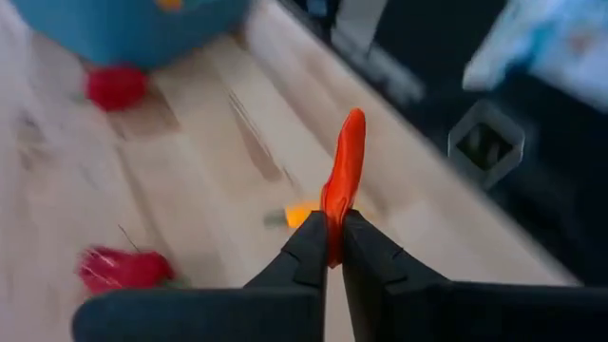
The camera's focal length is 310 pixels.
1. How far back from the lens is pixel (339, 122)?
26 centimetres
2. Which sits in front relative to the camera, pixel (287, 47) or pixel (512, 279)?
Pixel (512, 279)
3. Along the viewing direction, how far away is pixel (207, 61)?
27 centimetres
4. Please compare pixel (323, 69) and pixel (243, 230) and say which is nearer to the camera.
Pixel (243, 230)
5. Pixel (577, 142) — depth?
21 centimetres
